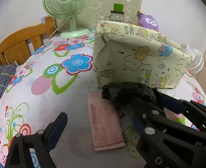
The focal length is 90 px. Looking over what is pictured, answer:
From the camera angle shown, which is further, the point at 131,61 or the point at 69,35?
the point at 69,35

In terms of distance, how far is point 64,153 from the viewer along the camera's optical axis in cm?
8.3

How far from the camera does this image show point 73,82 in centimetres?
17.1

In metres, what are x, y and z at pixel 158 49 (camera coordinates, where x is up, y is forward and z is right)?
(0.048, 0.101, 0.077)

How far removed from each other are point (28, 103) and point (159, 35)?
1.247 ft

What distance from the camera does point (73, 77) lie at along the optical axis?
0.18 meters

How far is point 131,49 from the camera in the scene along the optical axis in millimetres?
103

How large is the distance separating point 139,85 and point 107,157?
4.03 inches

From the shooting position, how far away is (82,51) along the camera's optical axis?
27.0cm

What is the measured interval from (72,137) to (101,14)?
633mm

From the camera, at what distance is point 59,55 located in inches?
9.78

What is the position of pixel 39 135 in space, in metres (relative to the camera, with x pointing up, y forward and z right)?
(-0.046, 0.056, -0.058)

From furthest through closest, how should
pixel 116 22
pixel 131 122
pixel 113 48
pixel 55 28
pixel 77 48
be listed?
pixel 55 28
pixel 77 48
pixel 116 22
pixel 131 122
pixel 113 48

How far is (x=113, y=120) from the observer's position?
11.7cm

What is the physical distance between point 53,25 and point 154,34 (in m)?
0.57

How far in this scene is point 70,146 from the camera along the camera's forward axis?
0.299 feet

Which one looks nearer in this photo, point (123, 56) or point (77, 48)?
point (123, 56)
